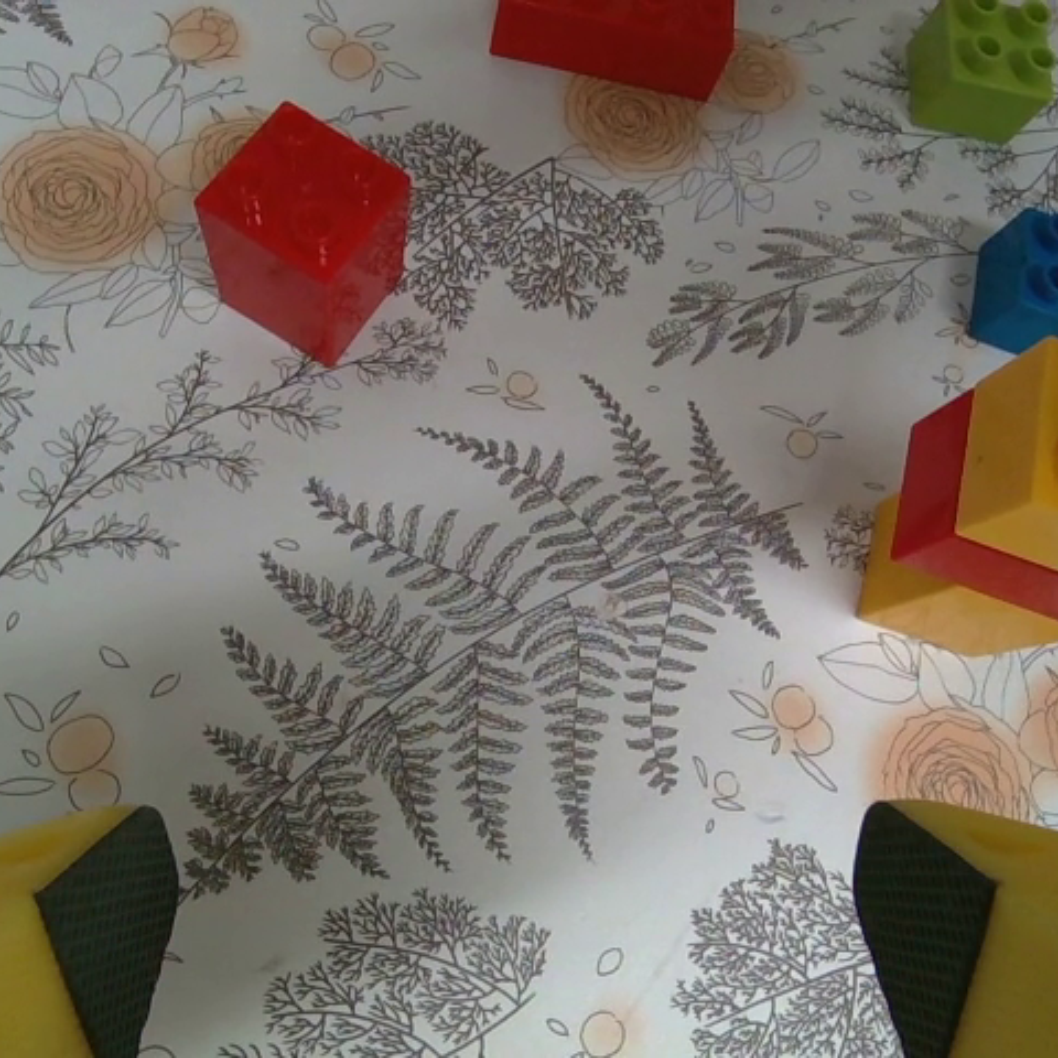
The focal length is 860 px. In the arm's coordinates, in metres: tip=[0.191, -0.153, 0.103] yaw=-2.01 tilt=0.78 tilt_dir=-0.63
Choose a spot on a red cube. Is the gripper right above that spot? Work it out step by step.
Red cube: pixel (303, 219)
Spot straight below the gripper: (437, 826)
Gap right in the image ~ -0.031 m
Gap up in the image ~ 0.116 m
Image right, in the arm's axes = (cos(yaw), sin(yaw)) = (cos(-2.01), sin(-2.01)) = (-0.425, -0.905)
Image up, in the arm's axes = (-sin(yaw), cos(yaw)) = (0.905, -0.425)
Move = gap right * image right + gap up * image up = -0.031 * (-0.425, -0.905) + 0.116 * (0.905, -0.425) = (0.118, -0.021) m
Goal = tip + move = (0.191, -0.153) + (0.118, -0.021) = (0.309, -0.174) m
Length of the move = sqrt(0.118**2 + (-0.021)**2) = 0.120 m
Lined up (within 0.02 m)? 0.120 >= 0.02, so no
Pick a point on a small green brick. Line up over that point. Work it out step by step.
Small green brick: pixel (979, 56)
Spot straight below the gripper: (437, 826)
Gap right in the image ~ 0.145 m
Gap up in the image ~ 0.196 m
Image right, in the arm's axes = (cos(yaw), sin(yaw)) = (cos(-2.01), sin(-2.01)) = (-0.425, -0.905)
Image up, in the arm's axes = (-sin(yaw), cos(yaw)) = (0.905, -0.425)
Move = gap right * image right + gap up * image up = 0.145 * (-0.425, -0.905) + 0.196 * (0.905, -0.425) = (0.116, -0.215) m
Goal = tip + move = (0.191, -0.153) + (0.116, -0.215) = (0.307, -0.368) m
Length of the move = sqrt(0.116**2 + (-0.215)**2) = 0.244 m
Lined up already (within 0.02 m)? 0.244 >= 0.02, so no
